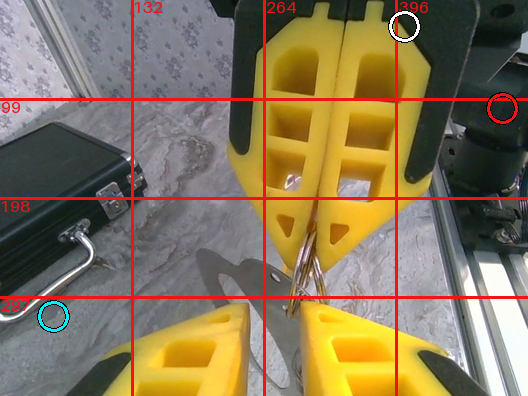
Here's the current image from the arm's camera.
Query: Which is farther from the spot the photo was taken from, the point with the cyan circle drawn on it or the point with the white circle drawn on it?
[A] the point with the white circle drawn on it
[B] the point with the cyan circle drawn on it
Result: B
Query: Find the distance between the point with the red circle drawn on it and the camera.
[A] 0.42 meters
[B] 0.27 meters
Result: B
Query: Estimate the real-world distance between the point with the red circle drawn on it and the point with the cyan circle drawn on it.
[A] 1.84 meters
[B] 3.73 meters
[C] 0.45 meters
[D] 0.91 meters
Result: C
